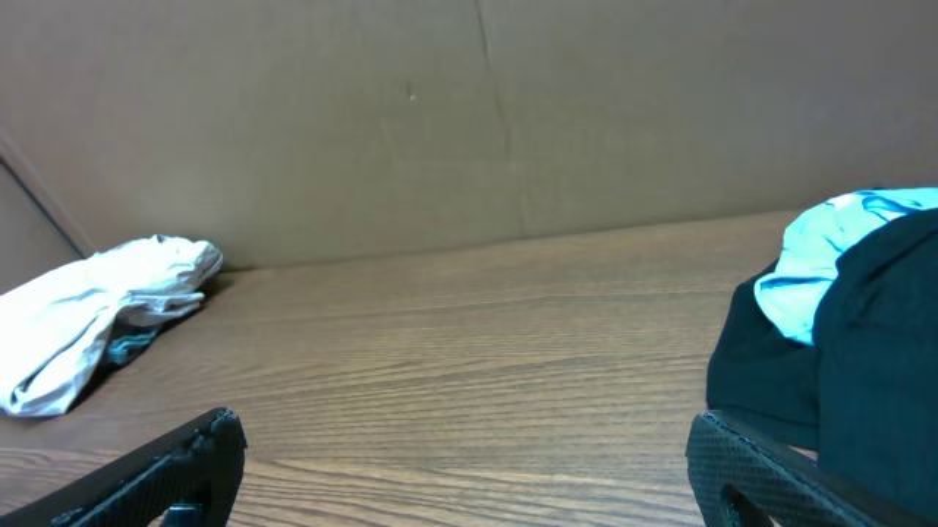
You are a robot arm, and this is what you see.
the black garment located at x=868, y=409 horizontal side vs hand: right
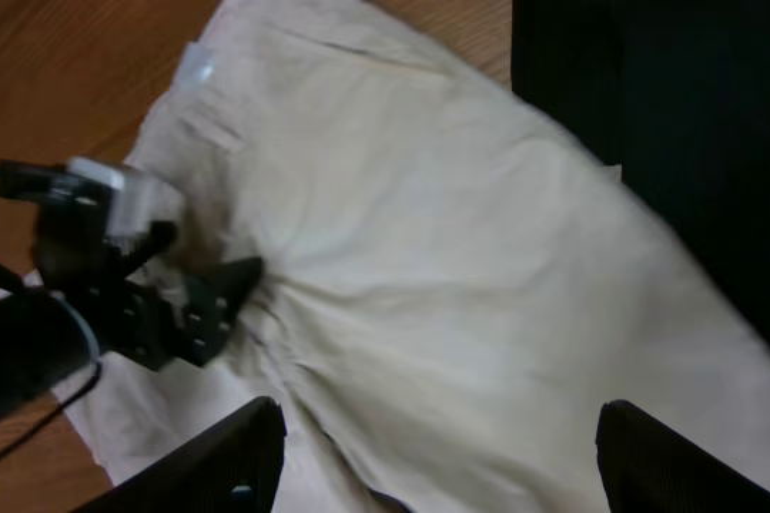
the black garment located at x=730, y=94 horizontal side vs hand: right
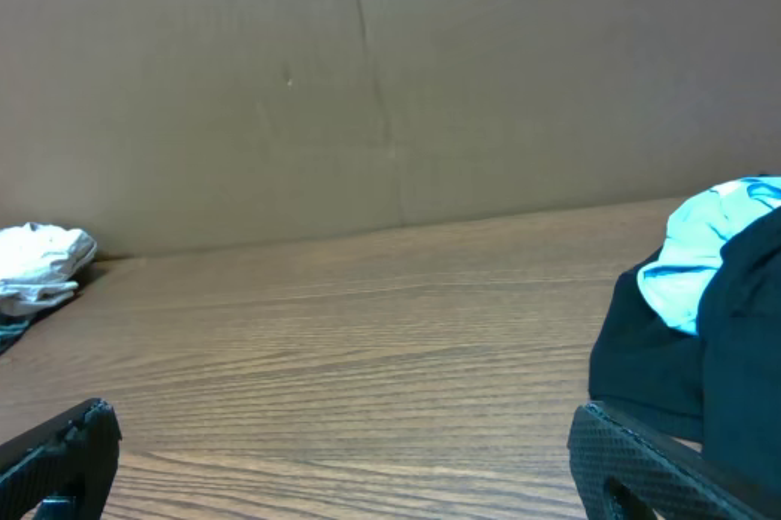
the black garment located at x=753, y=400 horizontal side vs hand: right
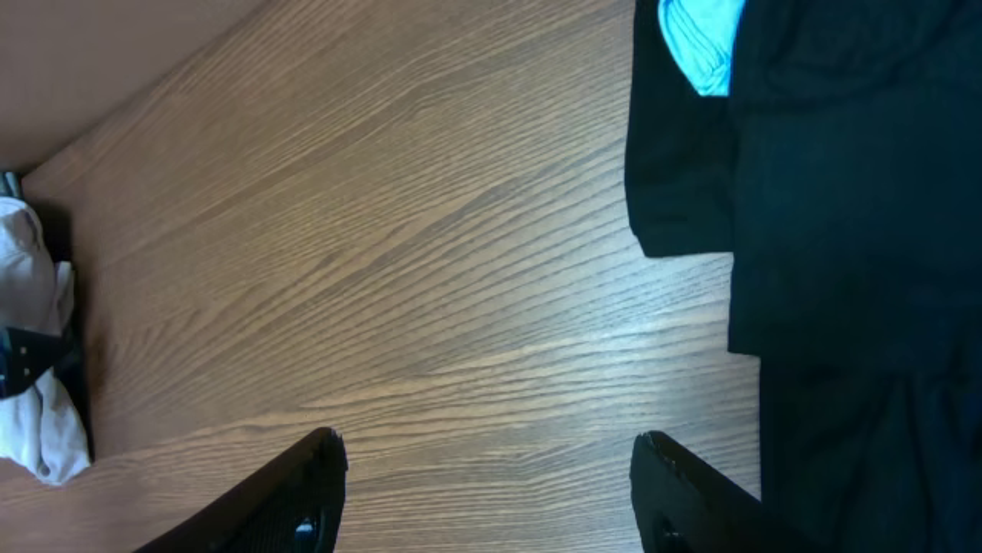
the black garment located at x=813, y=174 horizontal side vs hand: right
